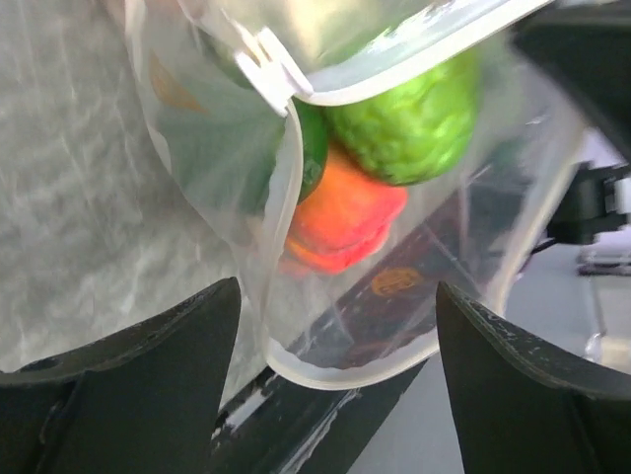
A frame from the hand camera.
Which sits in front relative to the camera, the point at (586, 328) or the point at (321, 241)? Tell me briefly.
Should be the point at (321, 241).
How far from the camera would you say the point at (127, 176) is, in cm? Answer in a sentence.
I'd say 25.6 cm.
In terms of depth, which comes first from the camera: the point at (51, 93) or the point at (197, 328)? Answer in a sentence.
The point at (197, 328) is nearer.
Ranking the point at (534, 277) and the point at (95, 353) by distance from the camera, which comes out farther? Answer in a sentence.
My answer is the point at (534, 277).
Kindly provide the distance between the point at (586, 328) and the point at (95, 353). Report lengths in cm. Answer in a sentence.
That's roughly 91.0 cm.
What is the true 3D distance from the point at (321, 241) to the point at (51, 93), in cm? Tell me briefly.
Roughly 16.1 cm in a straight line.
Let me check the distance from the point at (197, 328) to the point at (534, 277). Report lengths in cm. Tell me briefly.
~62.8 cm
